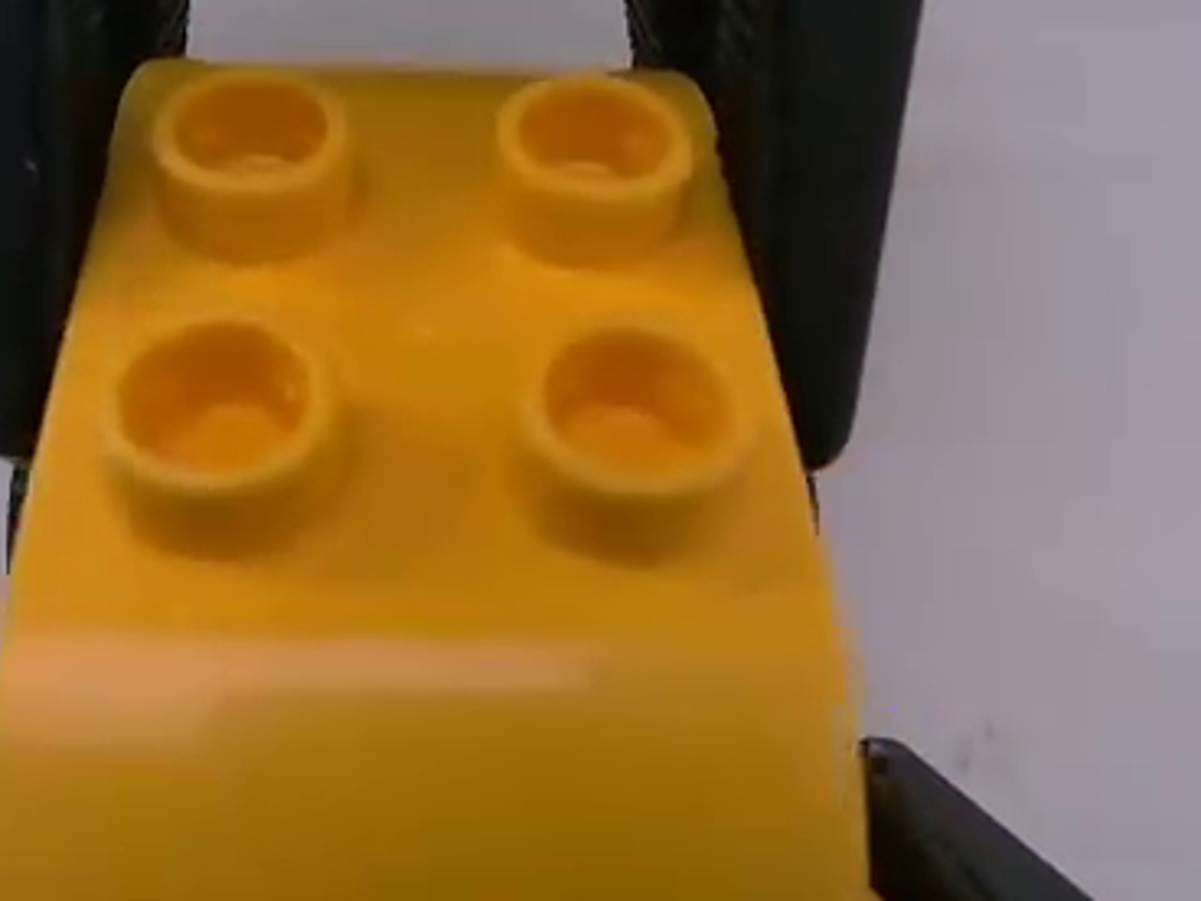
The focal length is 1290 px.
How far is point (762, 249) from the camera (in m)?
0.07
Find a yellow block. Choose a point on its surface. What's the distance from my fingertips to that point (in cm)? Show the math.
Where the fingertips would meet: at (440, 824), depth ≈ 9.5 cm
Yellow block: at (422, 781), depth ≈ 4.9 cm
Ahead = object depth − fingertip depth = 4.9 − 9.5 = -4.6 cm
Right of the fingertips ≈ -0.1 cm
Down from the fingertips ≈ -1.8 cm
Total distance = √(ahead² + right² + down²) = √((-4.6)² + (-0.1)² + (-1.8)²) = 4.9 cm
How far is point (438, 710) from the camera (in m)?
0.05
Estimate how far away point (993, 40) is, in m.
0.18
